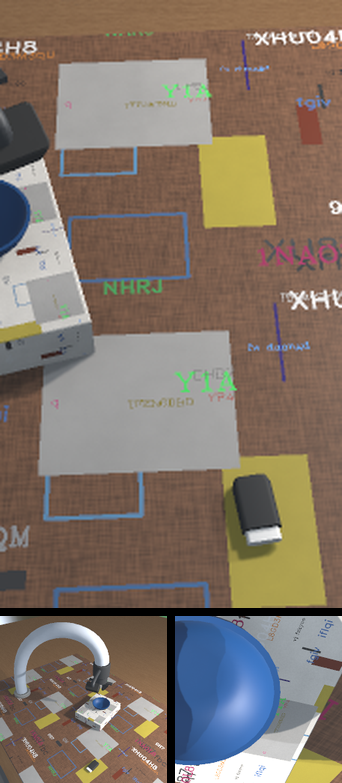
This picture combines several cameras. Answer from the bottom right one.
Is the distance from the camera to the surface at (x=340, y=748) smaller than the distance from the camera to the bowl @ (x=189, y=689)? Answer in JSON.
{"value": false}
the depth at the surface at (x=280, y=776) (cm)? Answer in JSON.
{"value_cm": 26.4}
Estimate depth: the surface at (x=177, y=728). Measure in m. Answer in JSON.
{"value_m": 0.220}
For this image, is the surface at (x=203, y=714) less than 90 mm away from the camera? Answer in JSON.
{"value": false}
